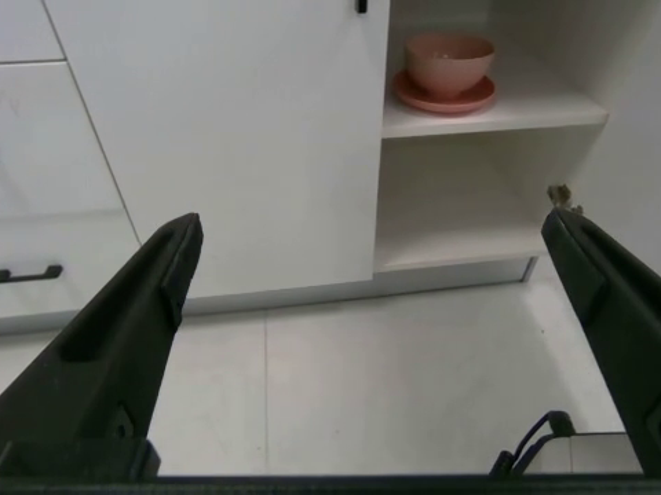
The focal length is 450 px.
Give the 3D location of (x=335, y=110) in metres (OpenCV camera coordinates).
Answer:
(0.007, -0.190, 0.631)

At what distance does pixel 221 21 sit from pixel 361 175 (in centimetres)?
28.6

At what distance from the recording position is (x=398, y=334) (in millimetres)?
863

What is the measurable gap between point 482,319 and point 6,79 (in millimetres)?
841

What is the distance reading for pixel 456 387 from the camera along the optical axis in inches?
30.89

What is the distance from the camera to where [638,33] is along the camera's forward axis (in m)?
0.626

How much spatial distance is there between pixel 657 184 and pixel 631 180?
0.045 metres

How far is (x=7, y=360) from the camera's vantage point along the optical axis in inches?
33.09

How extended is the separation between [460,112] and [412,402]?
48.4 cm

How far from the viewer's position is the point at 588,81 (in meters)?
0.730

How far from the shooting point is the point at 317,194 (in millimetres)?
710

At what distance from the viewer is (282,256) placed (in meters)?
0.777

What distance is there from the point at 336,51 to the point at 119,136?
1.016 feet

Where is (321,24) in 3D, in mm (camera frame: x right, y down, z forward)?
(-11, -275, 559)

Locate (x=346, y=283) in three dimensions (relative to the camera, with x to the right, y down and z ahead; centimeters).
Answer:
(3.2, 7.3, 89.3)

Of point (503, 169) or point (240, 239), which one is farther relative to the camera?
point (503, 169)

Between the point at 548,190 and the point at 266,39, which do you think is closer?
the point at 266,39

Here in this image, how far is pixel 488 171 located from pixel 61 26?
0.849m

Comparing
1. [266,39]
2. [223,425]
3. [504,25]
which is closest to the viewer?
[266,39]

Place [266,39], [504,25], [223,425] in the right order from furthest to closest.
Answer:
[504,25]
[223,425]
[266,39]

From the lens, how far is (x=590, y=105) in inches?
28.23

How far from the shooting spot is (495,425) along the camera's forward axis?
732mm

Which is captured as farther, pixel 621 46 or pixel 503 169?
pixel 503 169
